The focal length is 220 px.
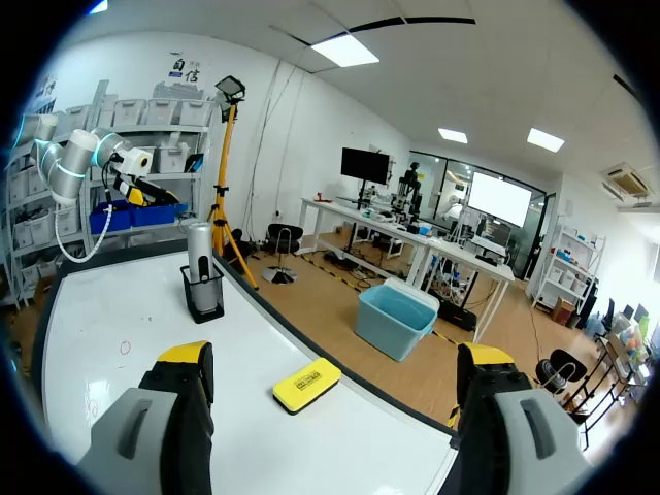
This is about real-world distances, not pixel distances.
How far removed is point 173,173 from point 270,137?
147.9 cm

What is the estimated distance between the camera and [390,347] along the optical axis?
1384mm

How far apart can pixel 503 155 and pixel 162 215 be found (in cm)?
593.3

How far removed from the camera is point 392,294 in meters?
1.668

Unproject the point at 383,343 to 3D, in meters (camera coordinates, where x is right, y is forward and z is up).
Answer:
(0.337, 1.421, -0.647)

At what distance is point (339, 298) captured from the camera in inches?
80.09

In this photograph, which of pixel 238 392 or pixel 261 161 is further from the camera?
pixel 261 161

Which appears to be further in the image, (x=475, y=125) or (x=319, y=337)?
(x=475, y=125)

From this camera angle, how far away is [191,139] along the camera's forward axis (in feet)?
5.172

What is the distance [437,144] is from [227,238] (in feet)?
18.021

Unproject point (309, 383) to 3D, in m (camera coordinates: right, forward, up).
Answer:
(-0.038, 0.280, -0.194)

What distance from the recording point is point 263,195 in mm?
2721

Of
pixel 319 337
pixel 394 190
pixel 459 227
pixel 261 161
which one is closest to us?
pixel 319 337

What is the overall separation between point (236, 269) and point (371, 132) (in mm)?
3697

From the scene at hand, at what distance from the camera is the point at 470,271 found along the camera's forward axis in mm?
3166

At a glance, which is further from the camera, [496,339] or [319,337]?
[496,339]

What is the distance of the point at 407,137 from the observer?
5029 mm

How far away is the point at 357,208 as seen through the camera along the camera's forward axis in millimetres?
2584

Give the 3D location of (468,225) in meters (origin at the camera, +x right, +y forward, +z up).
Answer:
(1.690, 2.378, 0.346)

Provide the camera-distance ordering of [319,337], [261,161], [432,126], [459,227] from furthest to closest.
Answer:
1. [432,126]
2. [261,161]
3. [459,227]
4. [319,337]

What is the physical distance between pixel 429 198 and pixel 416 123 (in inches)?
86.03

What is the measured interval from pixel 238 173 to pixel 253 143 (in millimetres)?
417

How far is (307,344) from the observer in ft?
1.303
